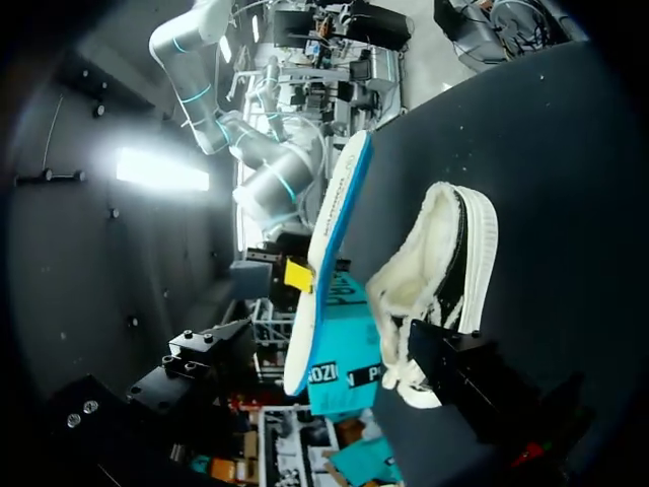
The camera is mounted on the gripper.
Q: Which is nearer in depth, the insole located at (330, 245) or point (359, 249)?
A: the insole located at (330, 245)
